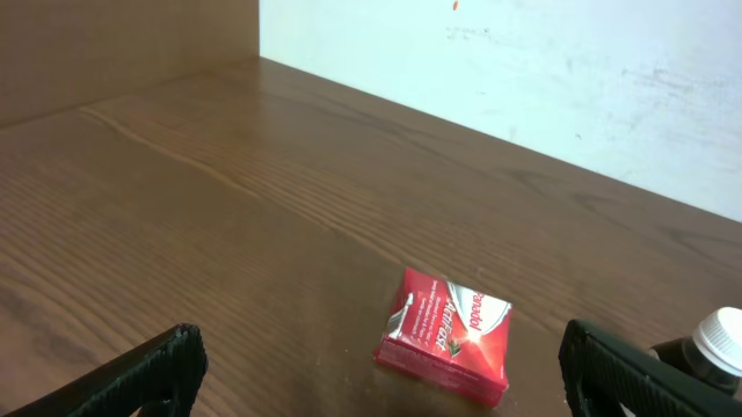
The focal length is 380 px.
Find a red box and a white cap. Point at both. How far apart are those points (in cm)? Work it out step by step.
Red box: at (446, 334), depth ≈ 25.0 cm
White cap: at (708, 350), depth ≈ 19.2 cm
Offset across the image ≈ 12.4 cm
Depth offset = 25.0 - 19.2 = 5.8 cm
Straight-line distance = √(offset across the image² + depth offset²) = √(12.4² + 5.8²) = 13.7 cm
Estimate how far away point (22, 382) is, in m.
0.22
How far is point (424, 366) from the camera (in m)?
0.25
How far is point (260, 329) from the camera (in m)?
0.27
